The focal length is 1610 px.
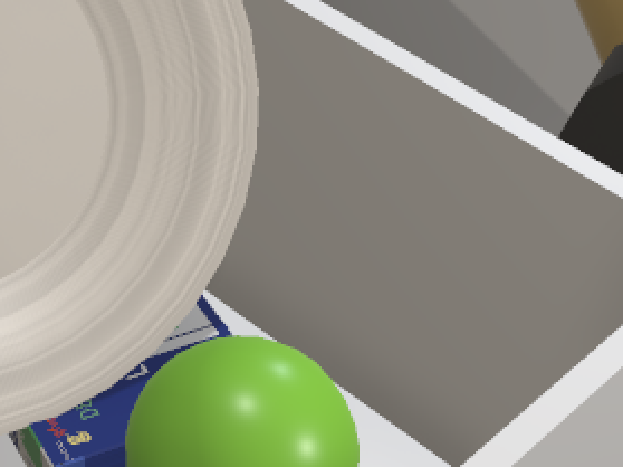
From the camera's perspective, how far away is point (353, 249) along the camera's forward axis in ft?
2.092

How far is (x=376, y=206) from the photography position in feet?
2.025

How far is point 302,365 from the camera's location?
486 millimetres

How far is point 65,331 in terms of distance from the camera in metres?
0.541

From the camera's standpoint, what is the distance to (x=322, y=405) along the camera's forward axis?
0.477m
